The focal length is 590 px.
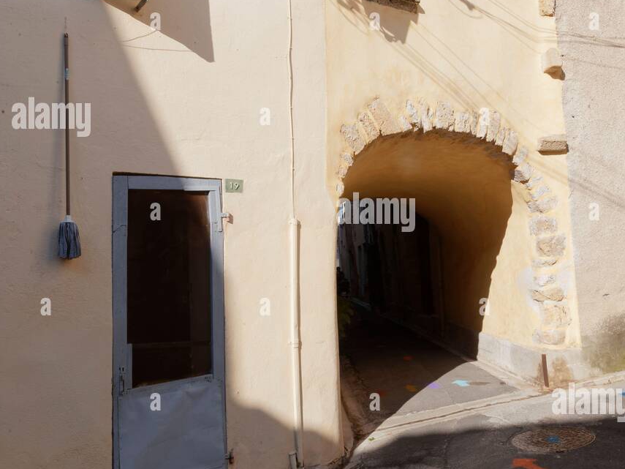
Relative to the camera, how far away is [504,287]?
8.65 m

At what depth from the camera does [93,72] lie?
186 inches

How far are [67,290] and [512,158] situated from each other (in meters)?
5.57

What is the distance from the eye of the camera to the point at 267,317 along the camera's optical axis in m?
5.38

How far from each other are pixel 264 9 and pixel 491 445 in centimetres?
478

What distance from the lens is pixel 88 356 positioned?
4.50m

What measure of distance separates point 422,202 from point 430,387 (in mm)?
3485

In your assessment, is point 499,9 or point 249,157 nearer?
point 249,157

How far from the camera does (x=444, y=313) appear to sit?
11071 mm

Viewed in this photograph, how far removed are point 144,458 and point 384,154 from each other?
430 centimetres

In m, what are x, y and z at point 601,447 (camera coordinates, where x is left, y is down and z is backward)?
(-2.69, 1.98, -5.16)

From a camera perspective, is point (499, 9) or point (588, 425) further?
point (499, 9)

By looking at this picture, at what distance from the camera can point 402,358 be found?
32.9 feet

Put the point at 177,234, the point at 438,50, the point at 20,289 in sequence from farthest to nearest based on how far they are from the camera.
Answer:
the point at 438,50, the point at 177,234, the point at 20,289

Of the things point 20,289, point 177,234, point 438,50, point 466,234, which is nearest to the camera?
point 20,289

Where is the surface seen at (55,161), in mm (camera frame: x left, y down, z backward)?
(1850, -529, -4507)

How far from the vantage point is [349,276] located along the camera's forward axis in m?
19.2

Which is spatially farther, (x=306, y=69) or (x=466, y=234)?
(x=466, y=234)

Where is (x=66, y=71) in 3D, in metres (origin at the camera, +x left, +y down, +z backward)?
(1.80, -1.20, -4.59)

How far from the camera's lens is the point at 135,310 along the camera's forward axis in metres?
4.96

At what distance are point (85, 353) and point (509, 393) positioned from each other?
17.7ft

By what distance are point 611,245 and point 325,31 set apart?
4.95 m

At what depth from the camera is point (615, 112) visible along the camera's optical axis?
820 cm
